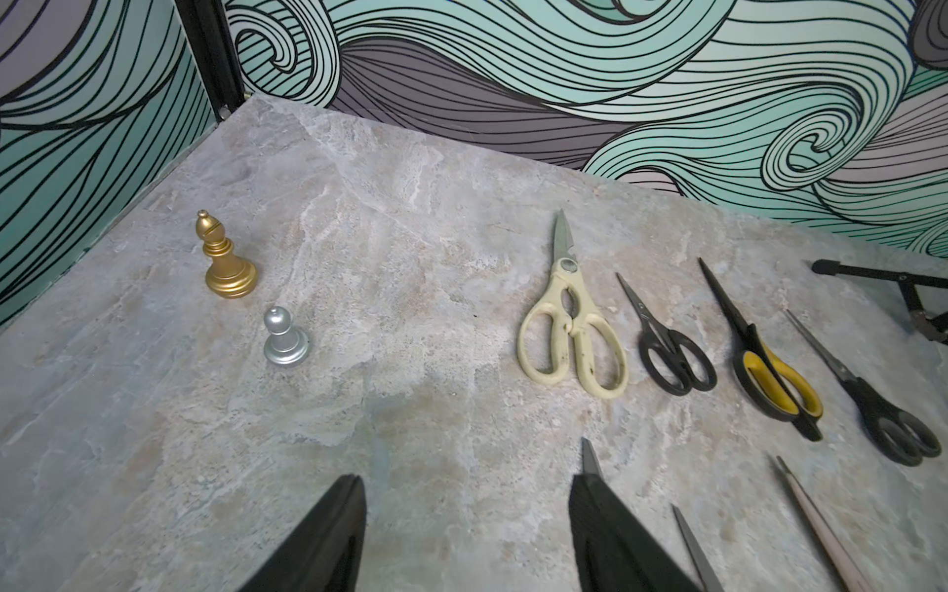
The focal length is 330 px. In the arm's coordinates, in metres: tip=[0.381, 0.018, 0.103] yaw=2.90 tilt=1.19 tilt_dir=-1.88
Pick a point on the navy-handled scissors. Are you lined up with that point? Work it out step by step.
Navy-handled scissors: at (659, 340)
Going straight down, the gripper lands at: (432, 541)
Gap right in the image ~ 0.184 m
Gap up in the image ~ 0.137 m
Image right, in the arm's axes = (cos(yaw), sin(yaw)) = (cos(2.90), sin(2.90)) = (-0.971, 0.239)
Image up, in the arm's axes = (-sin(yaw), cos(yaw)) = (-0.239, -0.971)
Move = gap right * image right + gap up * image up = 0.184 * (-0.971, 0.239) + 0.137 * (-0.239, -0.971) = (-0.211, -0.089) m
Goal = tip + move = (0.381, 0.018) + (-0.211, -0.089) = (0.170, -0.071) m
Distance to move = sqrt((-0.211)**2 + (-0.089)**2) = 0.229 m
Lined up (within 0.02 m)? 0.229 >= 0.02, so no
